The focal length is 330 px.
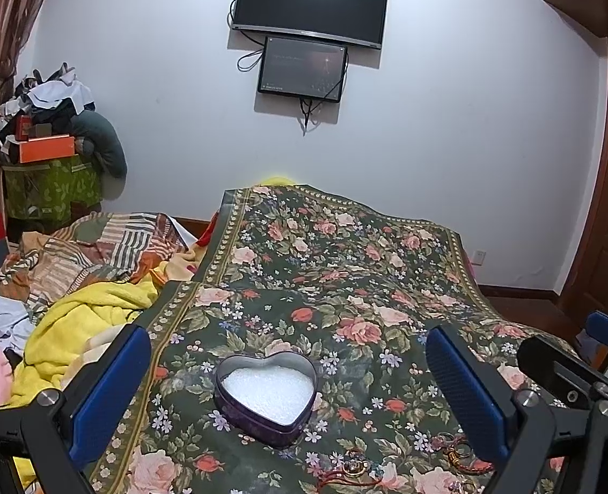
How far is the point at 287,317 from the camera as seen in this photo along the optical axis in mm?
431

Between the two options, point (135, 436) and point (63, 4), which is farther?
point (63, 4)

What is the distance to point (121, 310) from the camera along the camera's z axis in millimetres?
467

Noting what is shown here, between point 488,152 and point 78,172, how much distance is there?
219.0 cm

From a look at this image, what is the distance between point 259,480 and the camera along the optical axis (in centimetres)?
21.6

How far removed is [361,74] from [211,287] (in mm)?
1411

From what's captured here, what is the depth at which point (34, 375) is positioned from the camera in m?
0.323

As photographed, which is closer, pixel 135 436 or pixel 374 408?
pixel 135 436

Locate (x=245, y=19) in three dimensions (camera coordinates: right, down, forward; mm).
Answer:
(-271, -1094, 1293)

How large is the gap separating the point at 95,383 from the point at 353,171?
1.671 metres

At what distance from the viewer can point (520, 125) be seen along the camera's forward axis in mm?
1548

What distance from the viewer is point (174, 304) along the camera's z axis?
17.08 inches

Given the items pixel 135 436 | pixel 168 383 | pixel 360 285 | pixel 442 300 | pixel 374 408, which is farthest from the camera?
pixel 442 300

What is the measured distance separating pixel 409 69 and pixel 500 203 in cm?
95.5

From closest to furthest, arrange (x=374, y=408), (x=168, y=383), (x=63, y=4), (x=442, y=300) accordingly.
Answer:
(x=168, y=383) → (x=374, y=408) → (x=442, y=300) → (x=63, y=4)

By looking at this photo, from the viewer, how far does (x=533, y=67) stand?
1.411 meters

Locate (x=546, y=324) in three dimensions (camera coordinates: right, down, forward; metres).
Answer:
(1.609, 0.525, 1.707)

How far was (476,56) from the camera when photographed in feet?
4.632

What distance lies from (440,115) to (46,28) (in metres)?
2.420

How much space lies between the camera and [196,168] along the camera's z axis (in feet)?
5.335

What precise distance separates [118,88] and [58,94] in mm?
374

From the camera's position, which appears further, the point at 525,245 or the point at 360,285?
the point at 525,245

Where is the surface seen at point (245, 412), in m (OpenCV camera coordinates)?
(-0.050, 0.146, 0.261)
